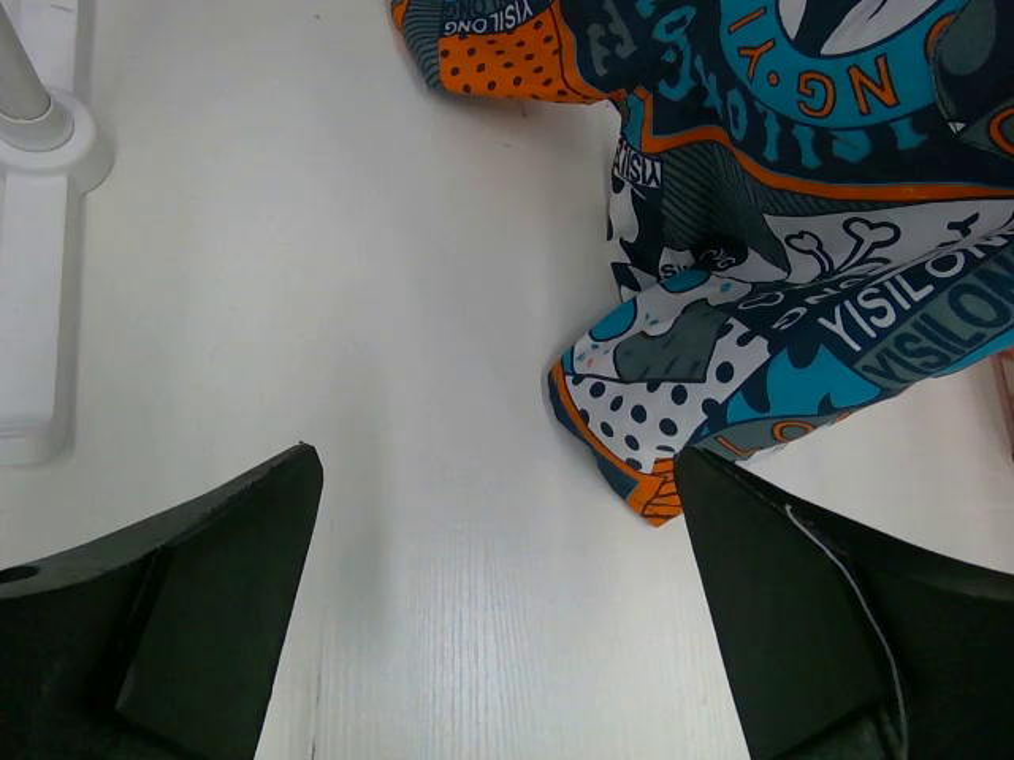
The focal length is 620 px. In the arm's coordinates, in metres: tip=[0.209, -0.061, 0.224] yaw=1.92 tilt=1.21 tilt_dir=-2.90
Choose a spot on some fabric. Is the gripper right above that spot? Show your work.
Fabric: pixel (811, 205)
Where the gripper would land: (398, 540)
Offset right in the image: about 0.174 m
Offset up in the image: about 0.155 m
Image right, in the arm's axes = (cos(yaw), sin(yaw)) = (cos(1.92), sin(1.92)) = (-0.342, 0.940)
Image up, in the arm's axes = (-sin(yaw), cos(yaw)) = (-0.940, -0.342)
Move = offset right * image right + offset up * image up = 0.174 * (-0.342, 0.940) + 0.155 * (-0.940, -0.342) = (-0.205, 0.111) m
New position = tip + move = (0.209, -0.061) + (-0.205, 0.111) = (0.004, 0.050) m
Distance to move = sqrt((-0.205)^2 + 0.111^2) = 0.233 m
Lined up (within 0.02 m)? 0.233 >= 0.02, so no
